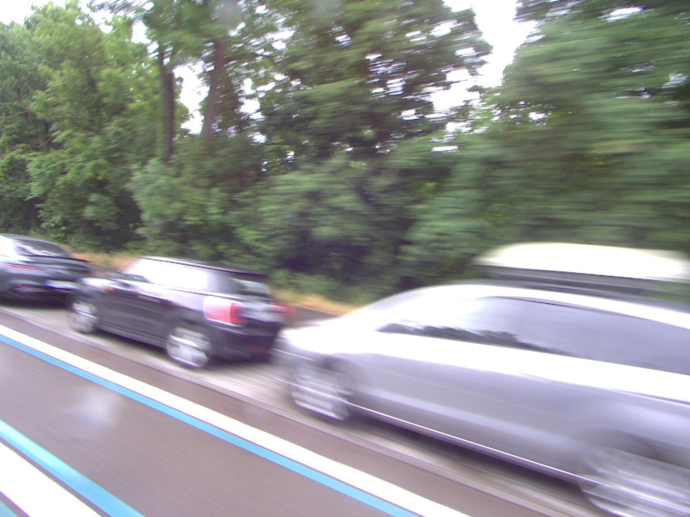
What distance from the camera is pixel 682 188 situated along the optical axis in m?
6.49

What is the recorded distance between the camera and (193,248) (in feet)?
50.7

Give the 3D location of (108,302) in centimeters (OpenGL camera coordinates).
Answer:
(-361, -65, -644)

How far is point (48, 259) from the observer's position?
28.1ft

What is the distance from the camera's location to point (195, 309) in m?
5.51

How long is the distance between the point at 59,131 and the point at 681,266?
23991mm

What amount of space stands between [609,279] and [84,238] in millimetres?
24363

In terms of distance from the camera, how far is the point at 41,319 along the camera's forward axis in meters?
7.64

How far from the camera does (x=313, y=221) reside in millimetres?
11218

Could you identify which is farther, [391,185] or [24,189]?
[24,189]

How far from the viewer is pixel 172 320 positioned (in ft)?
18.6

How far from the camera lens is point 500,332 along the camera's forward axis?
12.0 ft

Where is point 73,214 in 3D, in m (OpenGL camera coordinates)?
(-14.08, 2.20, -21.93)

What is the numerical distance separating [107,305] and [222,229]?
9.65 m

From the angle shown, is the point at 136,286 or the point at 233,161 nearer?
the point at 136,286

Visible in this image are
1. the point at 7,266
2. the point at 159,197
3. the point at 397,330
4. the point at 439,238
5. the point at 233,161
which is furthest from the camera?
the point at 233,161

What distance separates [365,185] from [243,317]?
7860mm

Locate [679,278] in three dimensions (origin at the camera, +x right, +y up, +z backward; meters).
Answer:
(4.95, -0.29, -6.35)

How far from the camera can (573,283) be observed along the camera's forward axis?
3733mm

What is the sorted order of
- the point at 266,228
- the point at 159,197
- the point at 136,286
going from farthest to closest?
the point at 159,197 > the point at 266,228 > the point at 136,286

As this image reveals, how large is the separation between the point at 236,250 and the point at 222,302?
11.0m

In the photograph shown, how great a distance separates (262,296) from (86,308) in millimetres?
2996
